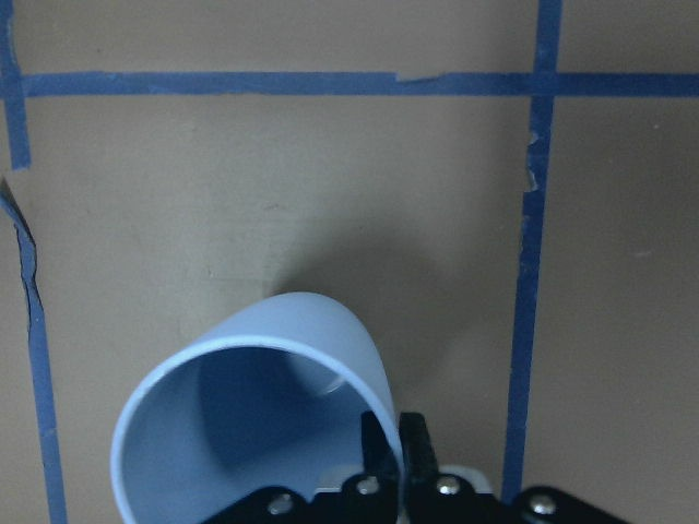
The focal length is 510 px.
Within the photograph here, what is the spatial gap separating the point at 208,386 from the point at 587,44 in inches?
8.31

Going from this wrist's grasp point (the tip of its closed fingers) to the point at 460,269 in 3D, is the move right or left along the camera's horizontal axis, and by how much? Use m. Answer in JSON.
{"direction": "right", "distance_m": 0.038}

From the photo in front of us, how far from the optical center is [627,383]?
0.804 ft

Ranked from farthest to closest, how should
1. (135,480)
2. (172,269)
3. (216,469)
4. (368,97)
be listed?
1. (172,269)
2. (368,97)
3. (216,469)
4. (135,480)

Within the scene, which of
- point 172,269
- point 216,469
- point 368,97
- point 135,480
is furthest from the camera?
point 172,269

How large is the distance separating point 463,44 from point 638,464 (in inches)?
8.67

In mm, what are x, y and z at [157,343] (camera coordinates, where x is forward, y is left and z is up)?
(253, 97, -40)

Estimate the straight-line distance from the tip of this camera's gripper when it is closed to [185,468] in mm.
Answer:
66

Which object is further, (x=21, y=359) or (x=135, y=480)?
(x=21, y=359)

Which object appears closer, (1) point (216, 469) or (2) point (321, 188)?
(1) point (216, 469)

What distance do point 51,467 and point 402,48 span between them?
0.277 m

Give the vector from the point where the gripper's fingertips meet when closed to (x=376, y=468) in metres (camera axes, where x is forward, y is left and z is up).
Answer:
(-0.037, 0.007, 0.007)

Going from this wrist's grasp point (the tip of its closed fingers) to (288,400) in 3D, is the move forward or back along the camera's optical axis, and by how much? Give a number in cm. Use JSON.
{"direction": "forward", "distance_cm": 6.8}

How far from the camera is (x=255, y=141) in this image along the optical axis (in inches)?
9.11

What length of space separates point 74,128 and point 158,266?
7.4 centimetres

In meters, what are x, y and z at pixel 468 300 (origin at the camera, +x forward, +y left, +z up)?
(0.241, -0.055, -0.017)

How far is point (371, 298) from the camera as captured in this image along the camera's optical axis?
24.3cm

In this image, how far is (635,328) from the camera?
240 mm

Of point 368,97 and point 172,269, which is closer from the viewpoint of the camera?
point 368,97

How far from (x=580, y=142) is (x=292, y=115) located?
0.129m

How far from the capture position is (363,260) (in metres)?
0.240

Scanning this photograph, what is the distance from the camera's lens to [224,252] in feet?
0.796

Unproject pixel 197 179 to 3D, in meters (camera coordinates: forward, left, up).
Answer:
(0.236, 0.072, 0.039)

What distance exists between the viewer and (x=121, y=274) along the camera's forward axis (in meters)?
0.247

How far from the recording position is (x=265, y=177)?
23.4cm

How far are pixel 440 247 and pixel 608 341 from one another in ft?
0.304

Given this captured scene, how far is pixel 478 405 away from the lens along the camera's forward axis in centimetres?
25.1
